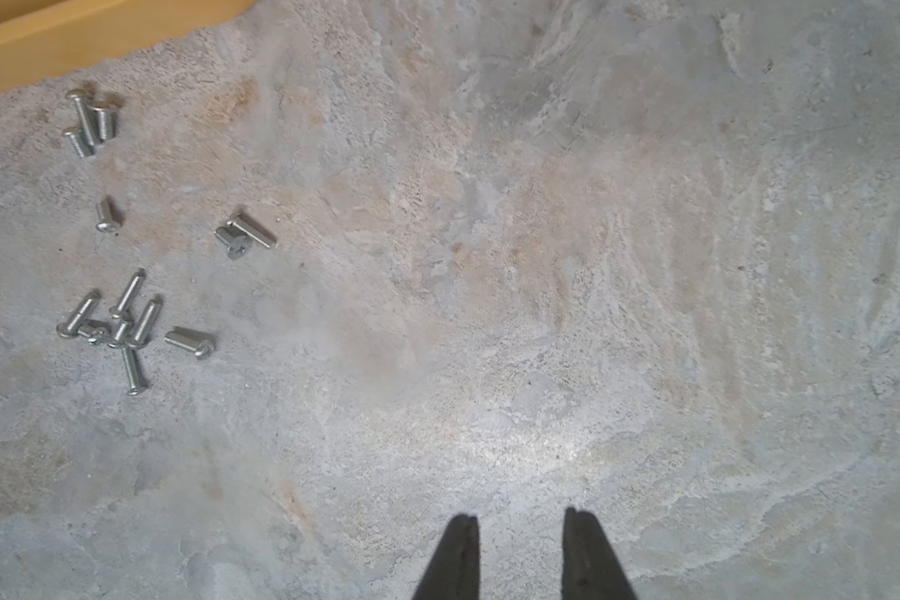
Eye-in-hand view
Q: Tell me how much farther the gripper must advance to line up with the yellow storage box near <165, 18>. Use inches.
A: 5.7 in.
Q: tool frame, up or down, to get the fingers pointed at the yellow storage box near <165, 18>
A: Up.
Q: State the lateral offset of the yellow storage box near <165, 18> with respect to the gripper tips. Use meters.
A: 0.136 m to the left.
